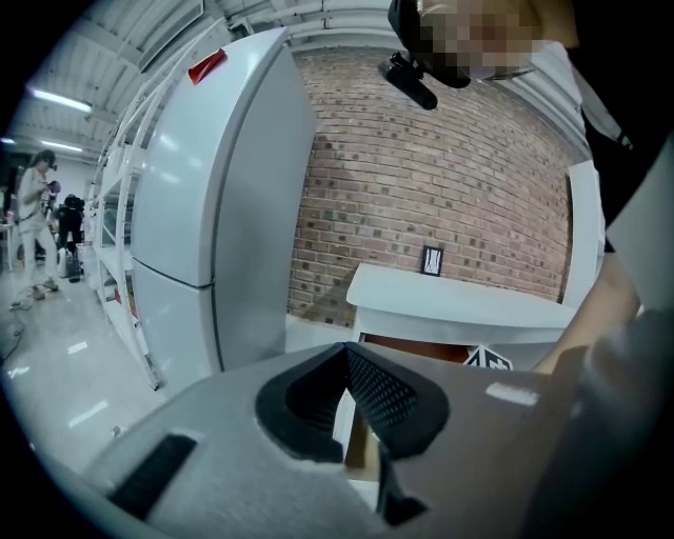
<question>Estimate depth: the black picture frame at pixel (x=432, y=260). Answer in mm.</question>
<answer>769 mm</answer>
